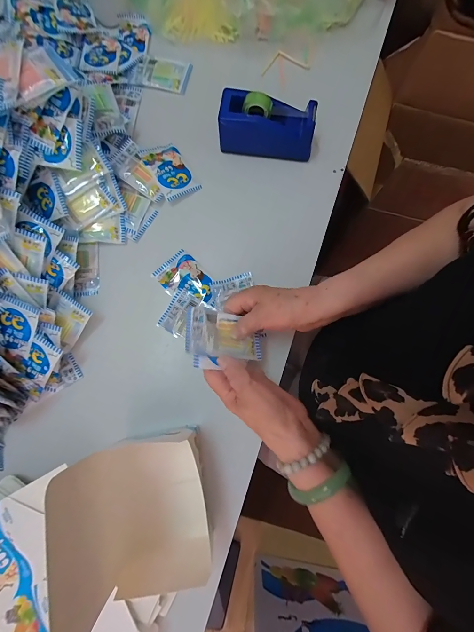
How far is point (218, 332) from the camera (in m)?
0.36
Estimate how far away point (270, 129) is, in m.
0.42
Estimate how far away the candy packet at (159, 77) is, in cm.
50.9
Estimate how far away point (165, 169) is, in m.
0.46
